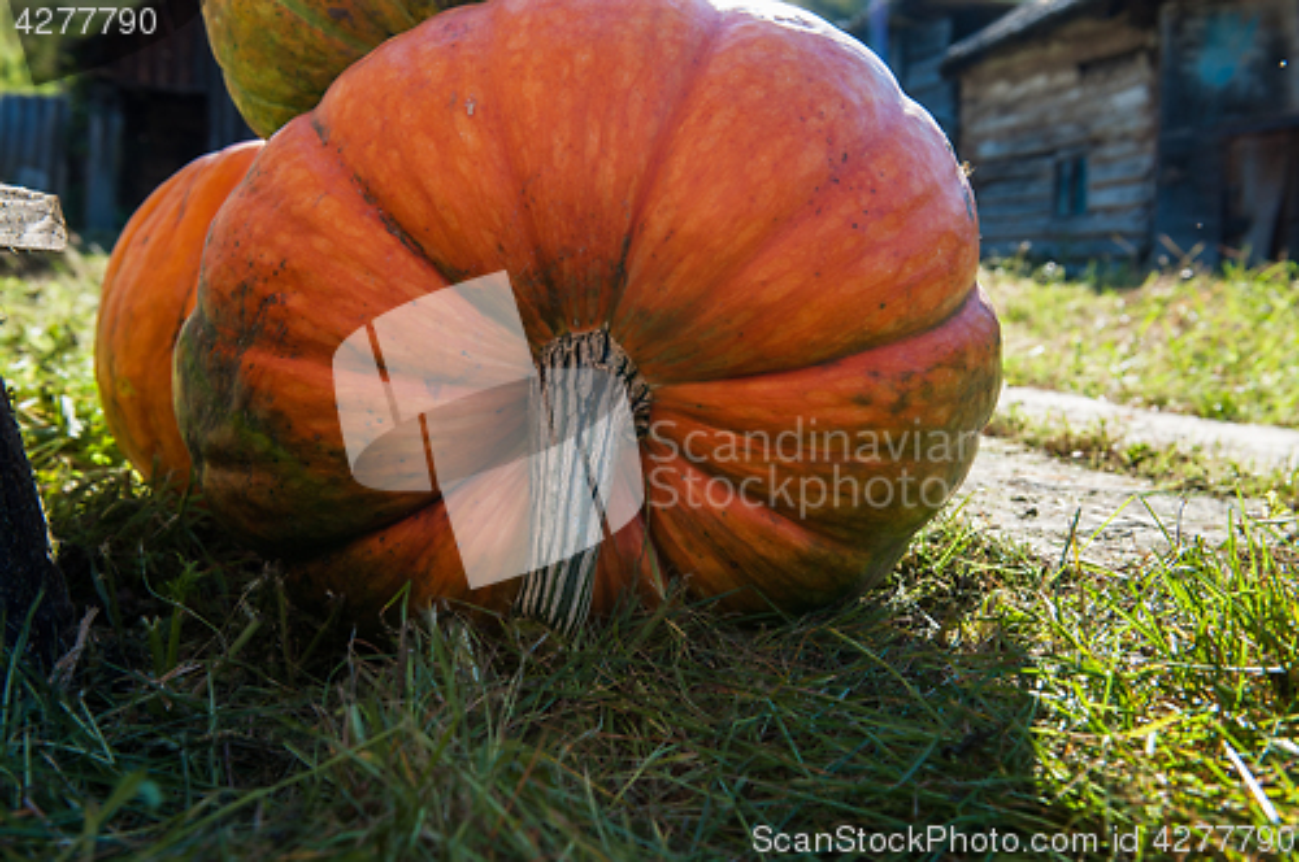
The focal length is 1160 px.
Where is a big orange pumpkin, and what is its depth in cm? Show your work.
Position in the image: (157, 307)
Edge pixels: (126, 455), (190, 162)
Apparent span = sqrt((190 - 126)**2 + (455 - 162)**2) = 300 px
True span ~ 33.0 cm
Depth = focal length * true span / apparent span = 1160 * 33.0 / 300 = 127.6 cm
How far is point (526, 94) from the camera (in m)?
0.951
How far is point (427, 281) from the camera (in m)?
0.962
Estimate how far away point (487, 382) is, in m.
0.982
